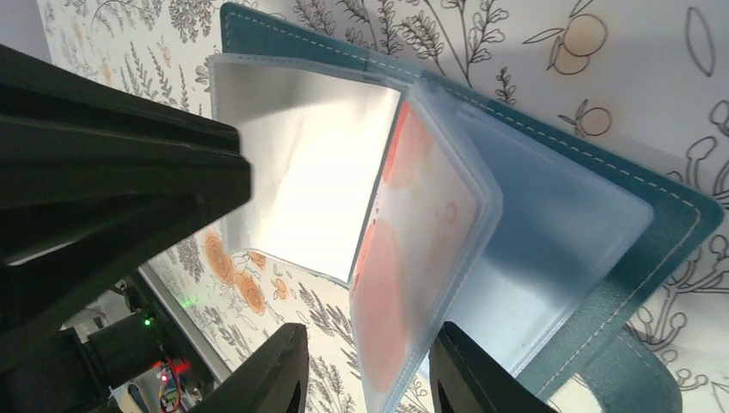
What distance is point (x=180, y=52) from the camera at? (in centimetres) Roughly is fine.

Roughly 22cm from the viewpoint.

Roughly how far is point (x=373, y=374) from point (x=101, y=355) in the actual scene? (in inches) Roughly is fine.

I get 14in.

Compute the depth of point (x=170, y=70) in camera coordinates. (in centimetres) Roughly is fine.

About 23cm from the camera.

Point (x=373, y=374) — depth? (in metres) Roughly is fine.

That's 0.12m.

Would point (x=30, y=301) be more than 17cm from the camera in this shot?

no

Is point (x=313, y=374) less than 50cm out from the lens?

yes

